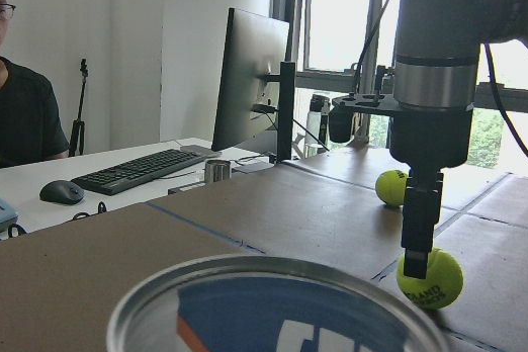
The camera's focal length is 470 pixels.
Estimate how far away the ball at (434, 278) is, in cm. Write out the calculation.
Real size ≈ 6.5 cm
Opposite edges: (399, 287), (461, 272)
Apparent size = √((461 - 399)² + (287 - 272)²) = 64 px
Distance from the camera = focal length · real size / apparent size = 470 · 6.5 / 64 = 47.7 cm
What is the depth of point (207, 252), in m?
0.62
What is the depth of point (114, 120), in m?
2.66
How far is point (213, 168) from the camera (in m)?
1.00
